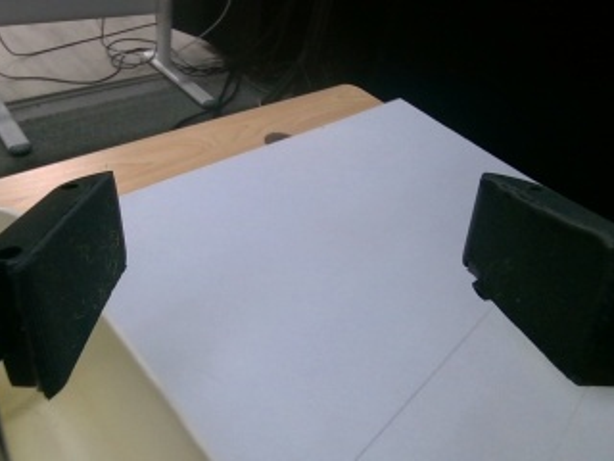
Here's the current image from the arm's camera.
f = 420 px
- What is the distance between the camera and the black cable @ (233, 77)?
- 205.5 centimetres
